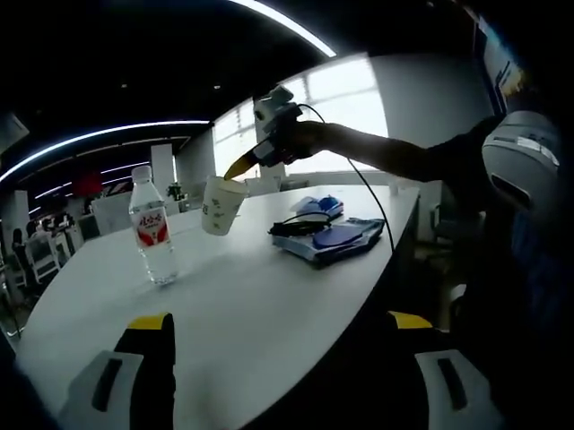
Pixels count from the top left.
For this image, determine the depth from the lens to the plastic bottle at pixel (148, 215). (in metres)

0.211 metres

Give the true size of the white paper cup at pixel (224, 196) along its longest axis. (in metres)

0.090 metres

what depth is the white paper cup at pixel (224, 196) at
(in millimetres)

271 millimetres

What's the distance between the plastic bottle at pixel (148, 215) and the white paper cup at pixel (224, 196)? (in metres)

0.118 metres

